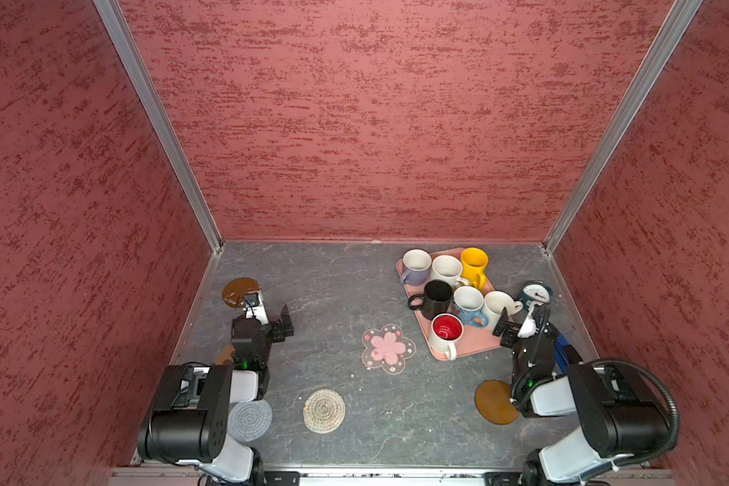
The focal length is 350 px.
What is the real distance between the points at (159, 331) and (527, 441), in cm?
98.9
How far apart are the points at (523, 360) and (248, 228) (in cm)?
96.2
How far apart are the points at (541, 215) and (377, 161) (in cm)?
59.5
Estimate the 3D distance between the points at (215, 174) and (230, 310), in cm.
41.9
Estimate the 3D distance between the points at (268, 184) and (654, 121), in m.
1.019
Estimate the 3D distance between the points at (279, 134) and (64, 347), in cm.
68.5
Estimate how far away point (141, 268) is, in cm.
87.0
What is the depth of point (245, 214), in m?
1.189
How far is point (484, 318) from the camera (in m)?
0.953
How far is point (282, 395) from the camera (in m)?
0.899
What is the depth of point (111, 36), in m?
0.759
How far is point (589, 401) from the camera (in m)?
0.496
